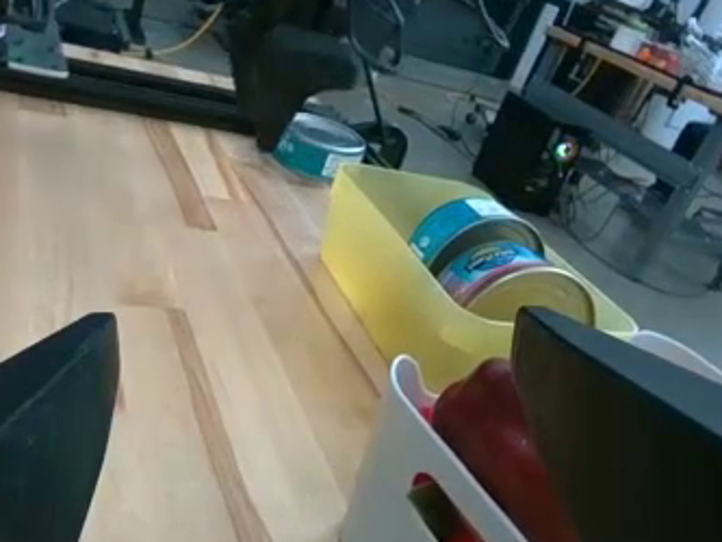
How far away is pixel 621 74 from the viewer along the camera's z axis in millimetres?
3729

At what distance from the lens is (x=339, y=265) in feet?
1.573

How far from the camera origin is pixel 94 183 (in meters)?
0.480

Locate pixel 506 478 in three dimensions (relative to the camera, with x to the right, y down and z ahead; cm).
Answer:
(4.2, 6.1, 22.2)

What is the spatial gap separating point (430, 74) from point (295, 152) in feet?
15.949

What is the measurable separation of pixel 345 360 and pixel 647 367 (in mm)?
325

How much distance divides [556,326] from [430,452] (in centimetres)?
14.8

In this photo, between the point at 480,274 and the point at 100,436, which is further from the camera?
the point at 480,274

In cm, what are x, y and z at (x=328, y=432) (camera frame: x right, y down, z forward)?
(-1.7, 7.8, 35.0)

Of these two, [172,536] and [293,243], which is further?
[293,243]

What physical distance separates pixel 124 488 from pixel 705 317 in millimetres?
3393

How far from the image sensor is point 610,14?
3.646 metres

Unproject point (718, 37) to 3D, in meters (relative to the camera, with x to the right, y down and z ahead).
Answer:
(1.821, -1.206, 3.808)

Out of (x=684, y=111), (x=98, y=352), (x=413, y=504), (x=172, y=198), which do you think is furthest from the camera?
(x=684, y=111)

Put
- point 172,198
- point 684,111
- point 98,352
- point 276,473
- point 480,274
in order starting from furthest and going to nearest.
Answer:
point 684,111
point 172,198
point 480,274
point 276,473
point 98,352

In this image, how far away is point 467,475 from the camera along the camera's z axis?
22.8cm

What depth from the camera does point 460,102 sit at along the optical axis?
16.475 ft

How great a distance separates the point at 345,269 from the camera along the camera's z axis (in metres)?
0.470

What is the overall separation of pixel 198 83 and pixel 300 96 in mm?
267

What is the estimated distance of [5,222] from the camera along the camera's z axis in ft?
1.298

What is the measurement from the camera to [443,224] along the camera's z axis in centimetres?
44.4

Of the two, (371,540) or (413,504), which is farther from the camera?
(371,540)

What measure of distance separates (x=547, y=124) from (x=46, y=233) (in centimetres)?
333.6
